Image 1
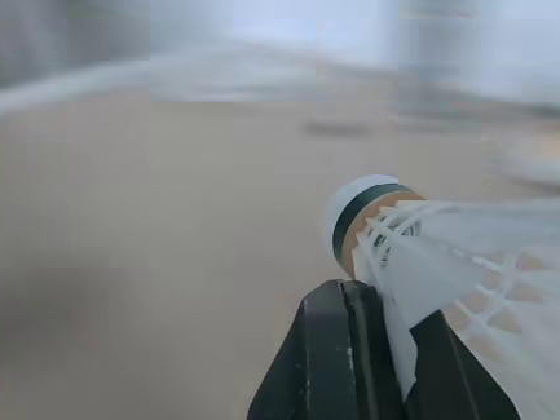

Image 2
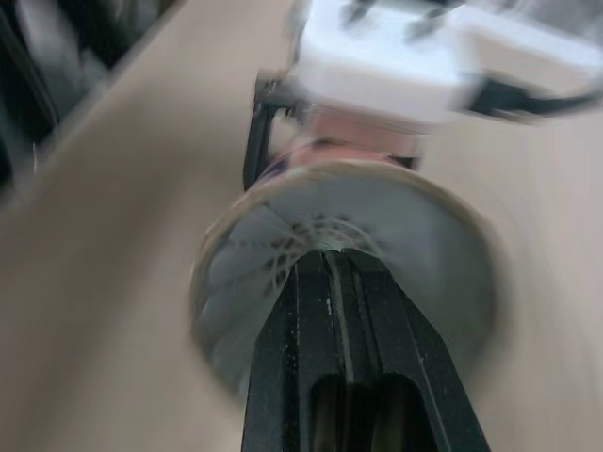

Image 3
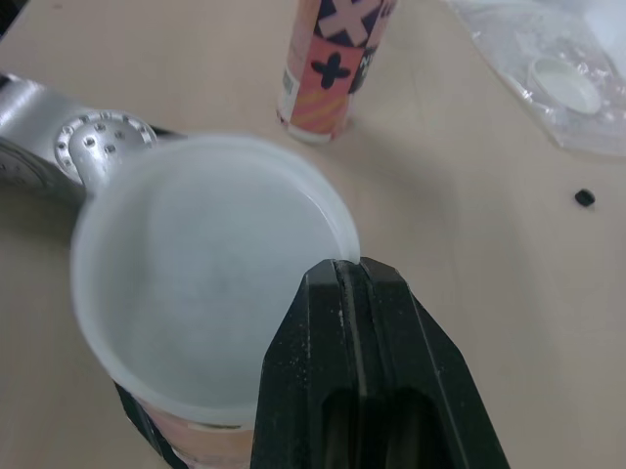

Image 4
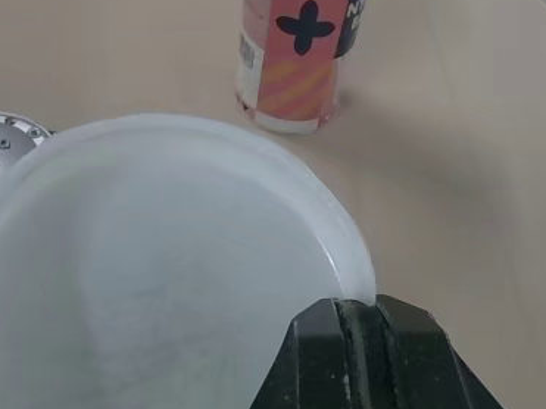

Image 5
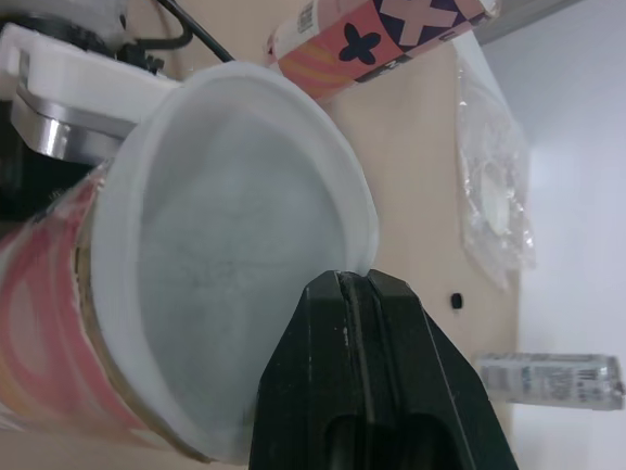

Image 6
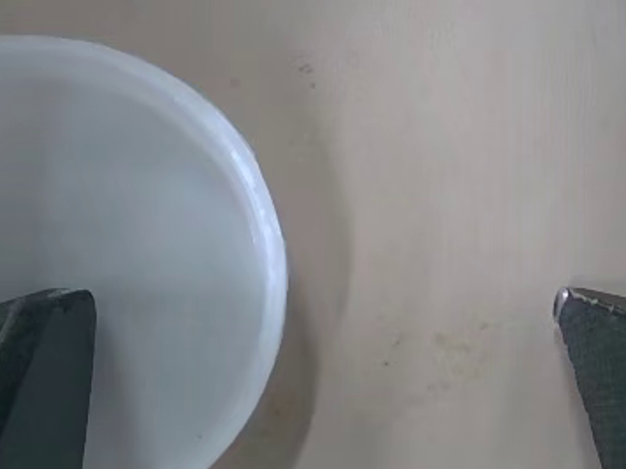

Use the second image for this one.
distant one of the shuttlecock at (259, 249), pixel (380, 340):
the shuttlecock at (259, 249)
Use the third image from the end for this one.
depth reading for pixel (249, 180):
10.8 centimeters
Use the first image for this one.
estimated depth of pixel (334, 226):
10.8 centimeters
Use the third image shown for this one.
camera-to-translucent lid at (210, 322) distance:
10.3 centimeters
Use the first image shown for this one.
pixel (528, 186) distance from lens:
37.3 centimeters
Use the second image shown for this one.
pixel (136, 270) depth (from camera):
17.4 centimeters
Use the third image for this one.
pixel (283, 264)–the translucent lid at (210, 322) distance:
2.5 centimeters
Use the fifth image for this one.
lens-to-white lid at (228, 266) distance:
10.4 centimeters
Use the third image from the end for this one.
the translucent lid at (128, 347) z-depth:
10.7 centimeters
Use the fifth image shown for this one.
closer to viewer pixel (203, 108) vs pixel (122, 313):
pixel (122, 313)
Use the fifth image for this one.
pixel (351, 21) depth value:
26.4 centimeters
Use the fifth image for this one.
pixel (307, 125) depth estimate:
10.5 centimeters
